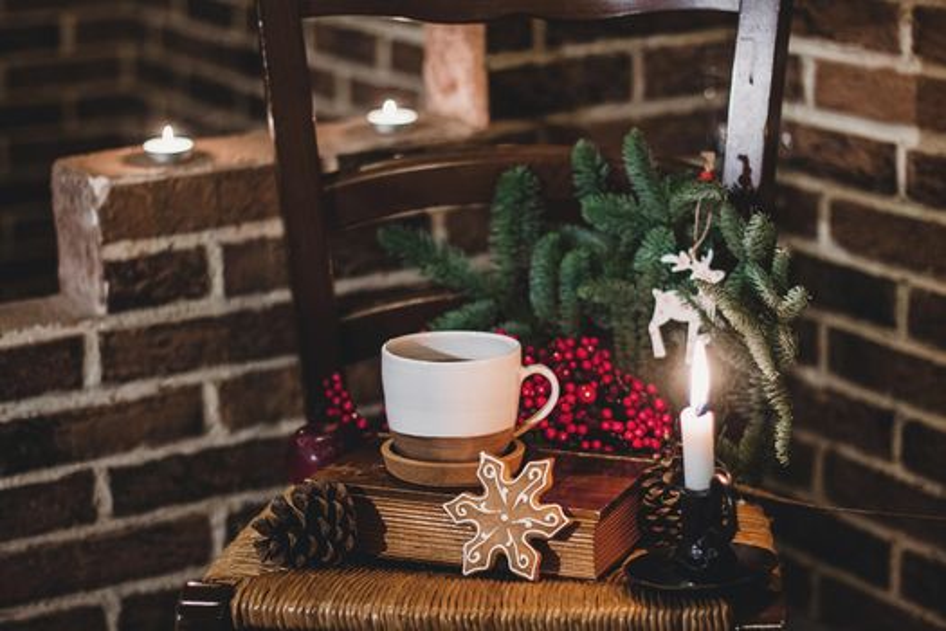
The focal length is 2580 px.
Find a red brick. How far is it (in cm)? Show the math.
Location: (197, 343)
Edge pixels: (103, 359), (294, 327)
Size in the image = sqrt((294 - 103)^2 + (359 - 327)^2) = 194 px
Real size ≈ 17.7 cm
Depth = focal length * real size / size in the image = 2580 * 17.7 / 194 = 235.4 cm
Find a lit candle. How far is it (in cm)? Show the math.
Location: (698, 426)
Edge pixels: (696, 489), (700, 343)
Size in the image = sqrt((700 - 696)^2 + (489 - 343)^2) = 146 px
Real size ≈ 10.0 cm
Depth = focal length * real size / size in the image = 2580 * 10.0 / 146 = 176.7 cm
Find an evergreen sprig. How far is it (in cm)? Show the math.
Location: (631, 274)
Edge pixels: (386, 228), (793, 343)
Size in the image = sqrt((793 - 386)^2 + (343 - 228)^2) = 423 px
Real size ≈ 33.7 cm
Depth = focal length * real size / size in the image = 2580 * 33.7 / 423 = 205.5 cm
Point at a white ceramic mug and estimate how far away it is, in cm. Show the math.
Location: (456, 393)
Edge pixels: (384, 395), (557, 390)
Size in the image = sqrt((557 - 384)^2 + (395 - 390)^2) = 173 px
Real size ≈ 12.5 cm
Depth = focal length * real size / size in the image = 2580 * 12.5 / 173 = 186.4 cm
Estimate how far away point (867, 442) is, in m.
2.453
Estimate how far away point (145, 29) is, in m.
3.207
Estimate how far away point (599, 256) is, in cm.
208.4
